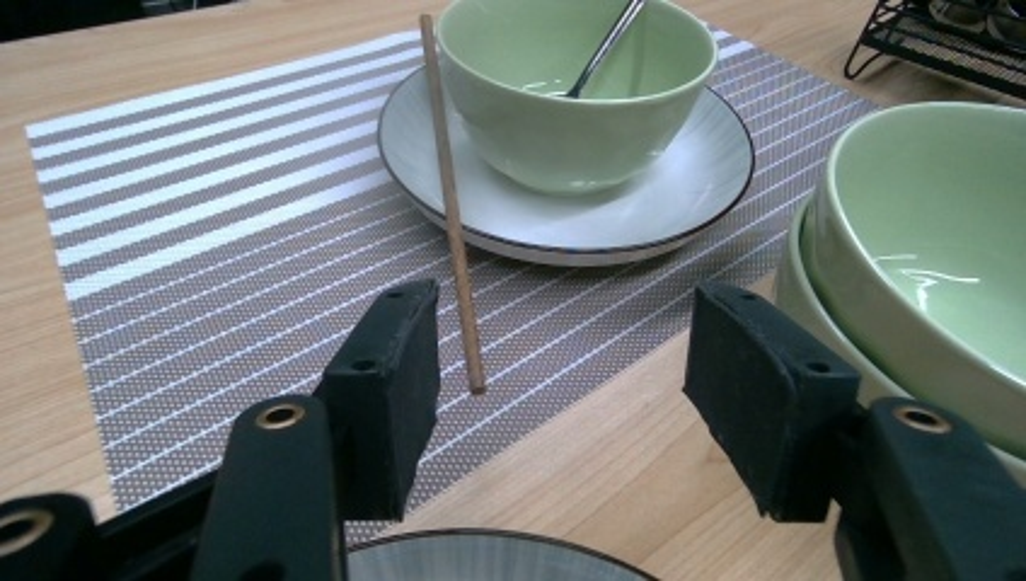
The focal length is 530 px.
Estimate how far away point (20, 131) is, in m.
0.284
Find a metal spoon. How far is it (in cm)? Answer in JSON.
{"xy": [596, 56], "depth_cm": 26.3}
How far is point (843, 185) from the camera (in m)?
0.168
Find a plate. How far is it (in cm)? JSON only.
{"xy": [620, 223], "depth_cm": 24.5}
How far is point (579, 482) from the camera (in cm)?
17.4
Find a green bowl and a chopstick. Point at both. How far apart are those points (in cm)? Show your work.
Green bowl: at (572, 146), depth ≈ 20.7 cm
Chopstick: at (453, 223), depth ≈ 19.8 cm
Gap in the image plane ≈ 5.6 cm
Depth gap = 20.7 − 19.8 = 0.9 cm
Straight-line distance = √(gap in the image plane² + depth gap²) = √(5.6² + 0.9²) = 5.7 cm
